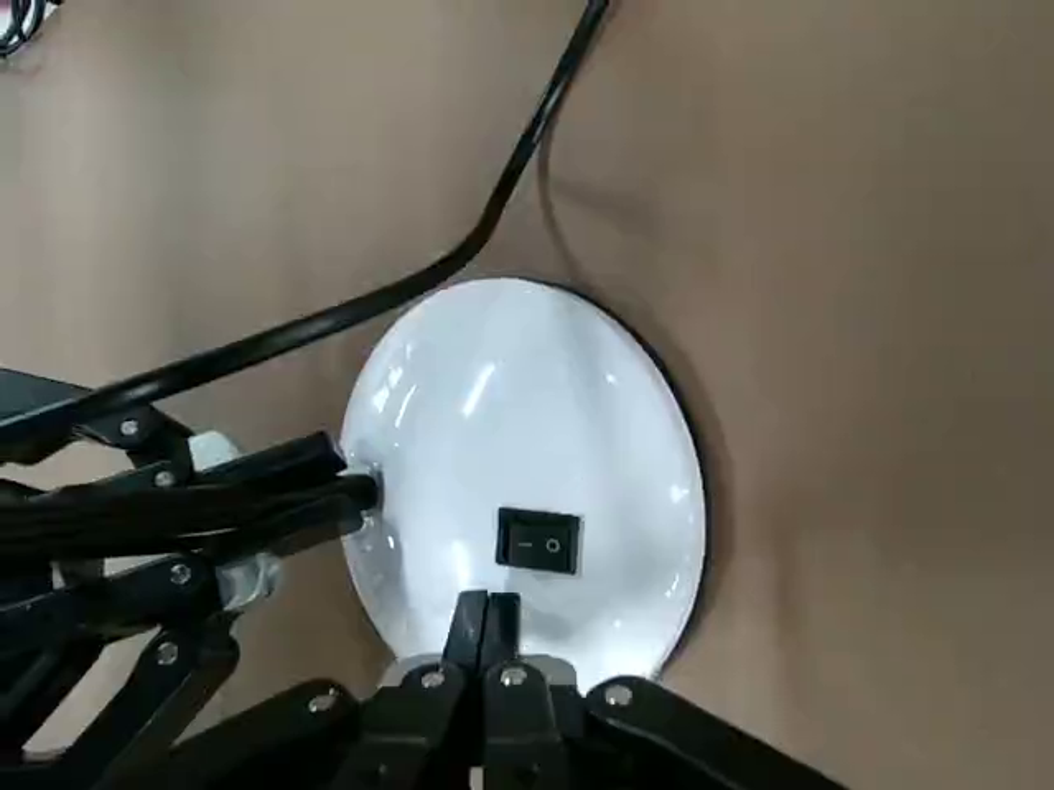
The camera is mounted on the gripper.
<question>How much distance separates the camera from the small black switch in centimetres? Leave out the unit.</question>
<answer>18.3</answer>
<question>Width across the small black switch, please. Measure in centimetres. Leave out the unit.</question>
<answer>1.8</answer>
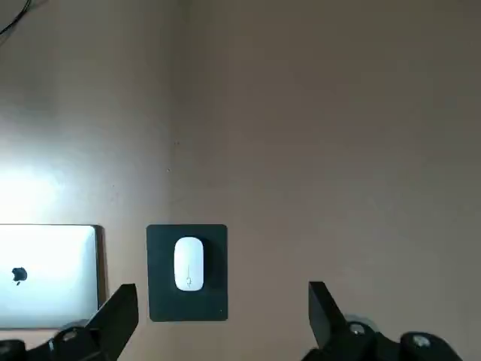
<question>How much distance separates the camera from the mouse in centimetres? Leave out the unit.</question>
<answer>56.5</answer>
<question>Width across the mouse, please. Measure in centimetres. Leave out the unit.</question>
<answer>5.8</answer>
